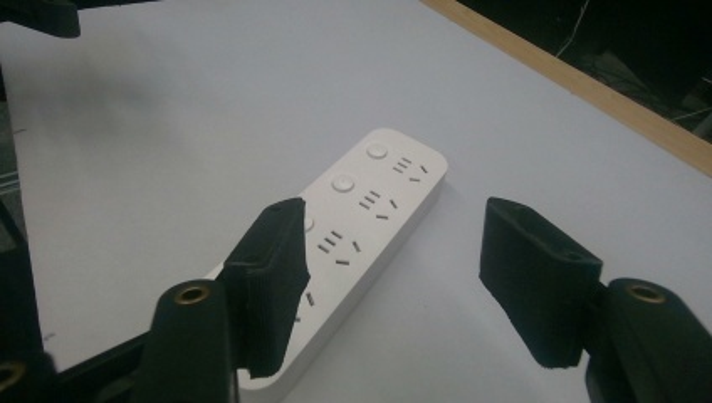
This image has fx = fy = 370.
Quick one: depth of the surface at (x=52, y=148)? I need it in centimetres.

I'd estimate 29.1 cm.

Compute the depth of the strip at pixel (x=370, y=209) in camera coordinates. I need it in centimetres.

23.7 cm, roughly.

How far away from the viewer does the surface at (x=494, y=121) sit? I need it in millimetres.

It's about 368 mm away.

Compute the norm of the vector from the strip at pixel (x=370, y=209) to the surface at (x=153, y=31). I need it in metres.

Around 0.373 m, point to point.

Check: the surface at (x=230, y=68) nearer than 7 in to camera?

no

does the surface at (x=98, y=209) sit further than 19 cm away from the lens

yes

